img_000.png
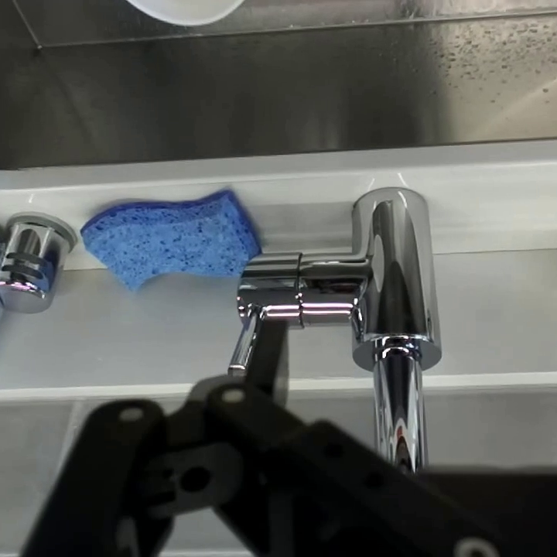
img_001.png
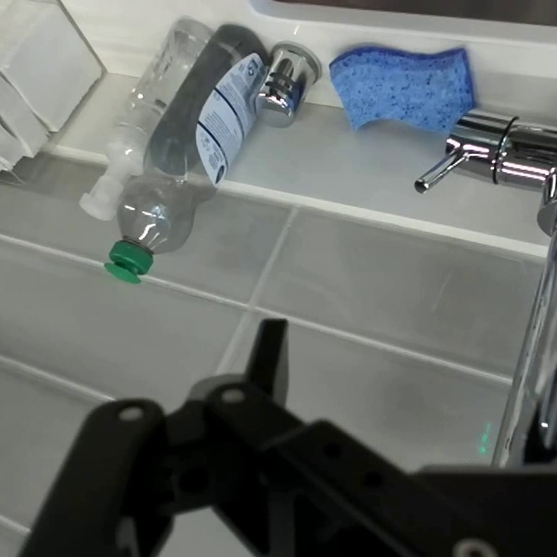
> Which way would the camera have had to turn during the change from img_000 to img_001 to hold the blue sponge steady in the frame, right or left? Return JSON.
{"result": "right"}
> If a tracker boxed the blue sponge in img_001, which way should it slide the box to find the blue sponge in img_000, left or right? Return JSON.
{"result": "left"}
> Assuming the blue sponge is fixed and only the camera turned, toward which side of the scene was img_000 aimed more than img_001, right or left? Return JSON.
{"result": "right"}
